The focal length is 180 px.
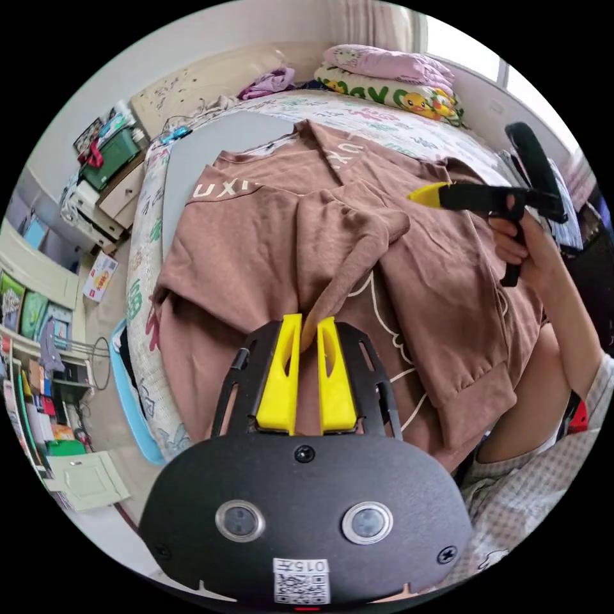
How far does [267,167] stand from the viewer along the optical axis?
0.31 meters

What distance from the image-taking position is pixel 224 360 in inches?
7.50

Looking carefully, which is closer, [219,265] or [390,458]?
[390,458]

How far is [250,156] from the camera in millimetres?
318

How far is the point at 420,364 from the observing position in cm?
16.9

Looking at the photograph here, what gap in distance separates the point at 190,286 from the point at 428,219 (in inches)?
14.83

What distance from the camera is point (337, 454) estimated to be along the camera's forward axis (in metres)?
0.04

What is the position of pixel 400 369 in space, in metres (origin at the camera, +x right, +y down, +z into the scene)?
(0.101, 0.064, 0.179)

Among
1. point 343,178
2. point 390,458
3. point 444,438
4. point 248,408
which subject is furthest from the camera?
point 343,178

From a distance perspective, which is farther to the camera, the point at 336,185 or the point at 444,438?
the point at 336,185

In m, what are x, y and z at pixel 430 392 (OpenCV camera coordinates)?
(0.131, 0.087, 0.157)

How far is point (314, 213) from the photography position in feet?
0.73

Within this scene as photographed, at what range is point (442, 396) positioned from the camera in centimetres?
14.8

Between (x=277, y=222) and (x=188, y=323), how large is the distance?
188 mm

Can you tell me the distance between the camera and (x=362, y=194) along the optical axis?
0.25 m

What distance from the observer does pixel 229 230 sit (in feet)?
0.81

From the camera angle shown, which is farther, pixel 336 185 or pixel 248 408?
pixel 336 185

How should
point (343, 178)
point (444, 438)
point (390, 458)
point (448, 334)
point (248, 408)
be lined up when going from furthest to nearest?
point (343, 178) → point (448, 334) → point (444, 438) → point (248, 408) → point (390, 458)

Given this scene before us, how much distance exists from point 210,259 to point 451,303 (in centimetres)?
33.6

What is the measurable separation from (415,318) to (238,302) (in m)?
0.21

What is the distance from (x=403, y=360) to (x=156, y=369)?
0.35 meters

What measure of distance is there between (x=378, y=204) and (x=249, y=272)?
225mm

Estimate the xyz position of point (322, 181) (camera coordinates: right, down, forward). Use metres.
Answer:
(0.023, -0.237, 0.275)
